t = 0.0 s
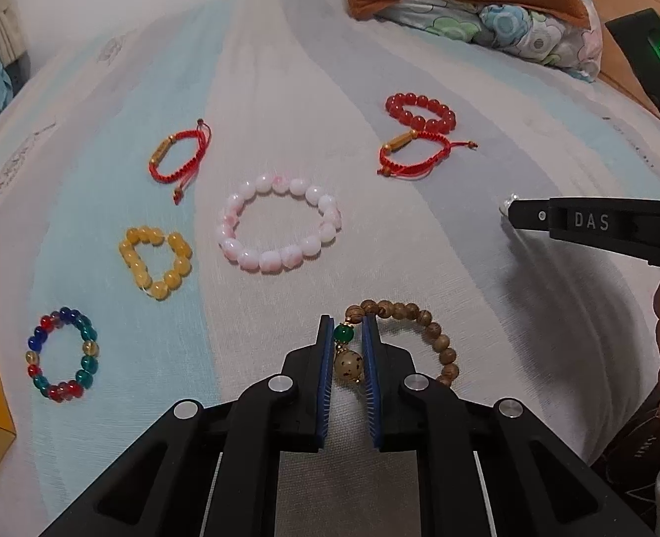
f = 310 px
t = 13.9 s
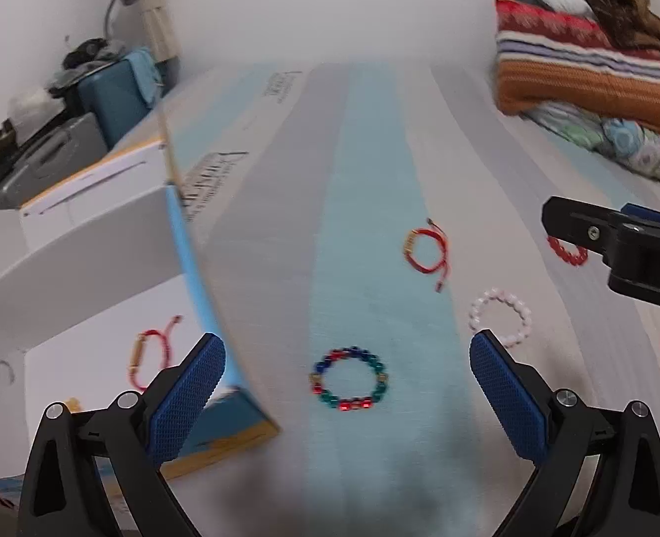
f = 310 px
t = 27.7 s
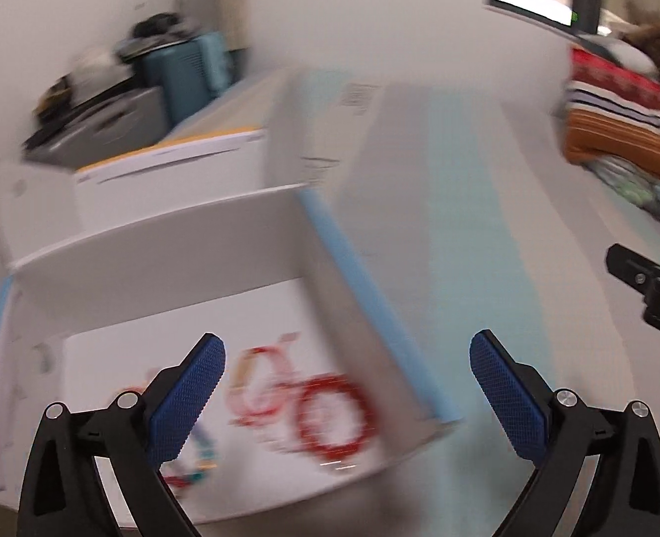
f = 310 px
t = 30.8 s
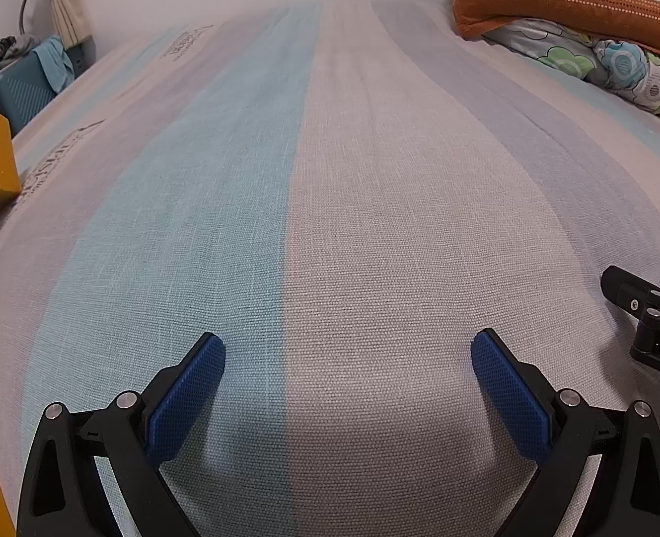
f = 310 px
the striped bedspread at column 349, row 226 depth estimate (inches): 5.6
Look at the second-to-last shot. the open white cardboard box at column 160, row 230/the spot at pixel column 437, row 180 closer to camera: open white cardboard box at column 160, row 230
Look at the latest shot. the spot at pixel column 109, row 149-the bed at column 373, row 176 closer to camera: bed at column 373, row 176
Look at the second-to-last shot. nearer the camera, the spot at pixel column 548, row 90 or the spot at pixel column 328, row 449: spot at pixel column 328, row 449
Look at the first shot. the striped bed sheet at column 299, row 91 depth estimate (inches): 11.7
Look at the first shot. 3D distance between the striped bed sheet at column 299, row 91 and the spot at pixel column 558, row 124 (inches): 13.8
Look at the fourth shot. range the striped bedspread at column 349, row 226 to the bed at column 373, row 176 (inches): 1.7
